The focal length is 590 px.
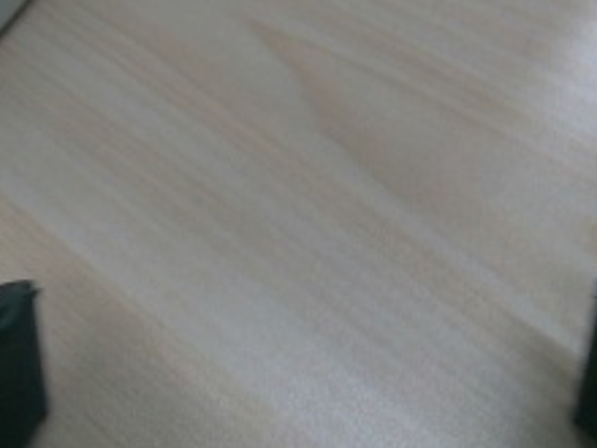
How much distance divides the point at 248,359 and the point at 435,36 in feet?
0.30

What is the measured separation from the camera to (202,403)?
100mm

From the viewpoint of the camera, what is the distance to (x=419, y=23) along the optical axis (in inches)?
5.95

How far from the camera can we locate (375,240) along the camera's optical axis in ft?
0.39

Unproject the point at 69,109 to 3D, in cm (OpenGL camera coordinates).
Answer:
(-5.1, 2.5, -13.0)

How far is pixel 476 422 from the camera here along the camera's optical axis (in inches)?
4.04

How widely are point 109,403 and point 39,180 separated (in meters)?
0.05

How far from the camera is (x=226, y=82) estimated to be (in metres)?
0.14

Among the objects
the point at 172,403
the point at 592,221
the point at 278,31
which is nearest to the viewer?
the point at 172,403

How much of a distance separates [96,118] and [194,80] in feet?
0.08

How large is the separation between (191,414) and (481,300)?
58 millimetres

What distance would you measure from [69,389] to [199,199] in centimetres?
4.5

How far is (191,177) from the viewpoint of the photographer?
0.12 meters

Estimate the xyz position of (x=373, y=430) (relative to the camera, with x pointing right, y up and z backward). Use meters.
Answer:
(0.013, -0.035, -0.100)

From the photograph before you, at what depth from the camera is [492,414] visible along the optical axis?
0.10m

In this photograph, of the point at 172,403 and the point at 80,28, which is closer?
the point at 172,403

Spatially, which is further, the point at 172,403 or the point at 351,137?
the point at 351,137

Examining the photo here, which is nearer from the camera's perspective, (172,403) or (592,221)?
(172,403)

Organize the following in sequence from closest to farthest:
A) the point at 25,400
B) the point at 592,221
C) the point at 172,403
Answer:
1. the point at 25,400
2. the point at 172,403
3. the point at 592,221

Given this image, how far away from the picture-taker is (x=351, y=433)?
10.0 cm

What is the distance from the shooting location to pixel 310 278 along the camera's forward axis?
0.373ft

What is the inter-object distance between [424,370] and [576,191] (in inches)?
2.11

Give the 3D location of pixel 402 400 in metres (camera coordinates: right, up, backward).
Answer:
(0.018, -0.031, -0.103)
